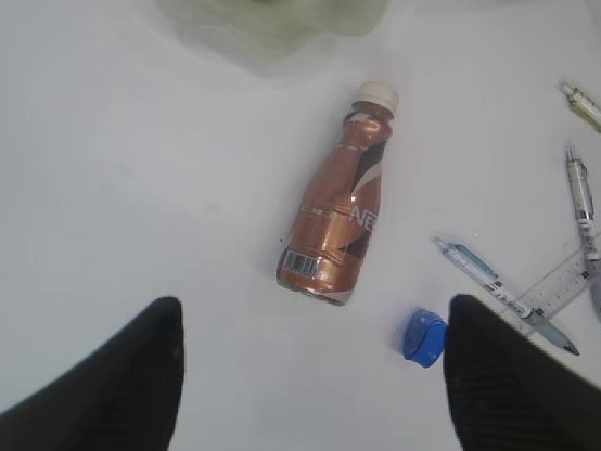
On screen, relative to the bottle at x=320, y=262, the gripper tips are lower.
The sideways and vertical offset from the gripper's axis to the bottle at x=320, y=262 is 0.01 m to the right and 0.10 m down.
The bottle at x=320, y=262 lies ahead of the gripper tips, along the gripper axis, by 0.22 m.
